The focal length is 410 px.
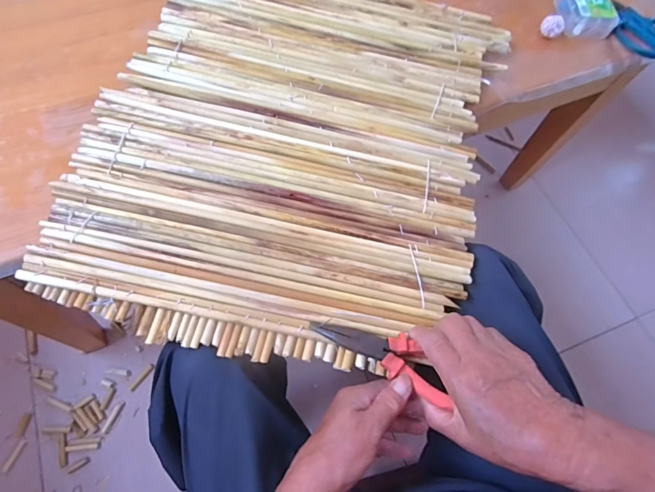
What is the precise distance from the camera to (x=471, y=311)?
0.430 meters

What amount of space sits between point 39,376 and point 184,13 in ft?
2.222

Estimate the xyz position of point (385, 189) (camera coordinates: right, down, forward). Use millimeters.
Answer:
(61, -62, 449)

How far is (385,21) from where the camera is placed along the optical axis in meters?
0.539

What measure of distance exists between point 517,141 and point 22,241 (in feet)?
3.458

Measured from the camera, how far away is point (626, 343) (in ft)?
2.887

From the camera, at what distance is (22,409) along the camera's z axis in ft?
2.252

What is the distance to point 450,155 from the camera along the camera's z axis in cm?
47.5

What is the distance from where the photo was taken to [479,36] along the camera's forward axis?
0.554 m

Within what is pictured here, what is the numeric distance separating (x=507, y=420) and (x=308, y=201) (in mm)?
252

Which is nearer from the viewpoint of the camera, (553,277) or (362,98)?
(362,98)

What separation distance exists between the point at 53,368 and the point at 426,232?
715 mm

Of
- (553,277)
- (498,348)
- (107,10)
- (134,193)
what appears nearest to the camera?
(498,348)

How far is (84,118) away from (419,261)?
0.412 m

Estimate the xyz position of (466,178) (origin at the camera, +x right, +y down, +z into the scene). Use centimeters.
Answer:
(15.2, -7.6, 46.9)

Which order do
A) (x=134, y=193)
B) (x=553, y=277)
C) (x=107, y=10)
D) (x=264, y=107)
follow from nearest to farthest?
(x=134, y=193) < (x=264, y=107) < (x=107, y=10) < (x=553, y=277)

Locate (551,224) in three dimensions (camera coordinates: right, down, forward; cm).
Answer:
(50.2, -5.2, 98.6)

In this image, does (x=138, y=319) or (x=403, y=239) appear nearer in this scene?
(x=138, y=319)

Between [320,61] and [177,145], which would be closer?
[177,145]

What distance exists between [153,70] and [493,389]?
468mm

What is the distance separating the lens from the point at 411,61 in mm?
520

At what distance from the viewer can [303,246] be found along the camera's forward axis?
40.8 cm

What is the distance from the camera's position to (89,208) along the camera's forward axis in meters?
0.382
